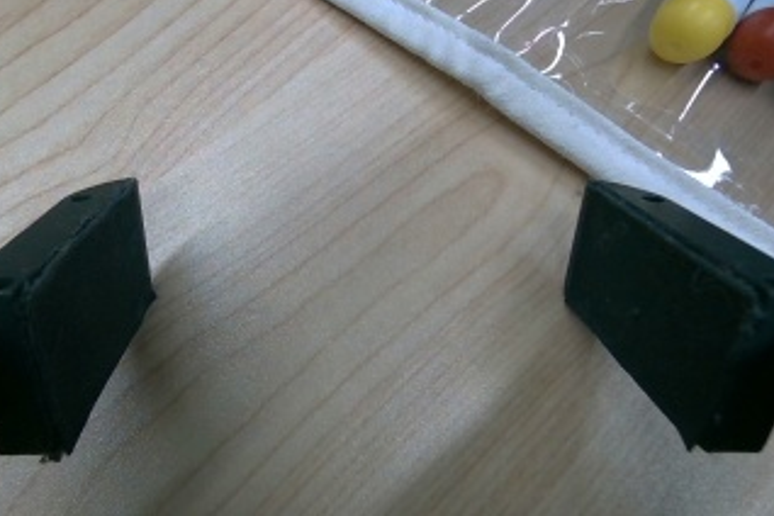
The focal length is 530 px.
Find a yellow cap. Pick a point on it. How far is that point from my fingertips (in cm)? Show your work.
Where the fingertips would meet: at (371, 233), depth ≈ 11.2 cm
Yellow cap: at (694, 20), depth ≈ 11.2 cm
Forward = object depth − fingertip depth = 11.2 − 11.2 = 0.0 cm
Right of the fingertips ≈ 6.9 cm
Down from the fingertips ≈ -4.6 cm
Total distance = √(forward² + right² + down²) = √(0.0² + 6.9² + (-4.6)²) = 8.3 cm
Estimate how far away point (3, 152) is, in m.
0.113
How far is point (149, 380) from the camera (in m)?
0.095
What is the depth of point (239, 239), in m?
0.106
